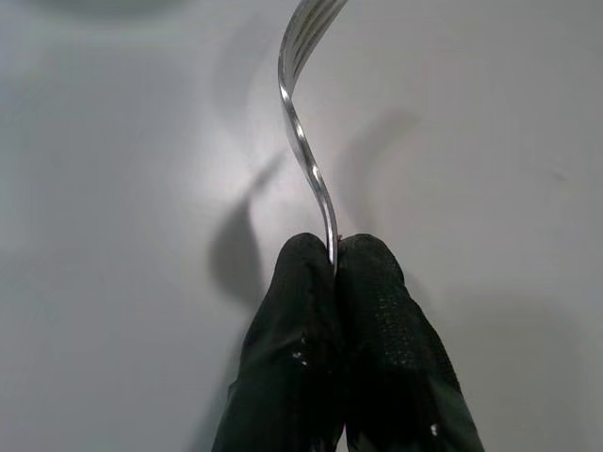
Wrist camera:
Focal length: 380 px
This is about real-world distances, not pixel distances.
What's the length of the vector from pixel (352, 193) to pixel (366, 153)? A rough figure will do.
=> about 2 cm
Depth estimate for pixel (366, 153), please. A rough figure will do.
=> about 14 cm
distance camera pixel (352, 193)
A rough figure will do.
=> about 13 cm
